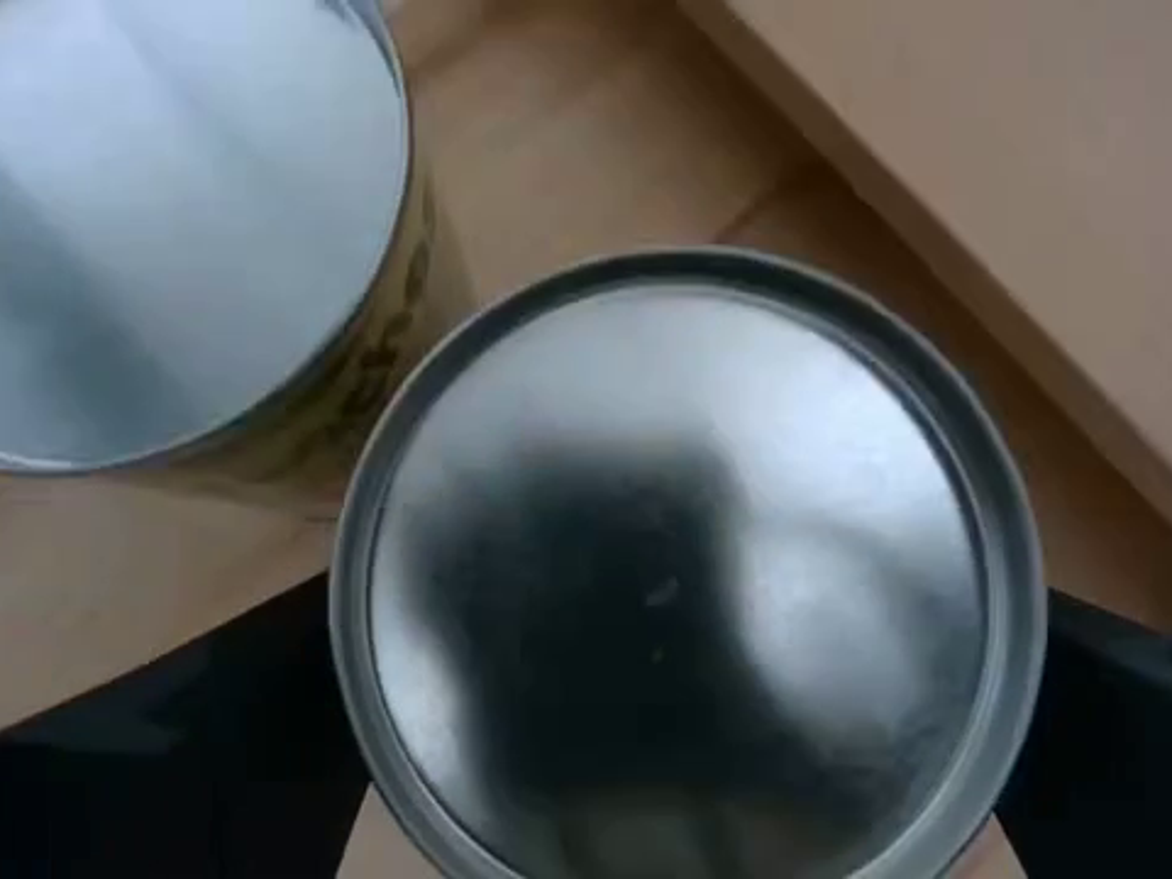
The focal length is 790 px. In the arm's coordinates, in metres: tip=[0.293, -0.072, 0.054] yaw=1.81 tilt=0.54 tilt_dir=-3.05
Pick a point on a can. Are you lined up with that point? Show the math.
Can: pixel (687, 582)
Spot straight below the gripper: (676, 584)
Error right in the image ≈ -0.005 m
Error up in the image ≈ 0.000 m
Image right, in the arm's axes = (cos(yaw), sin(yaw)) = (cos(1.81), sin(1.81)) = (-0.237, 0.972)
Image up, in the arm's axes = (-sin(yaw), cos(yaw)) = (-0.972, -0.237)
Move = error right · image right + error up · image up = -0.005 · (-0.237, 0.972) + 0.000 · (-0.972, -0.237) = (0.001, -0.005) m
New position = tip + move = (0.293, -0.072) + (0.001, -0.005) = (0.294, -0.077) m
Length of the move = √(0.001² + (-0.005)²) = 0.005 m
Lined up (within 0.02 m)? 0.005 < 0.02, so yes
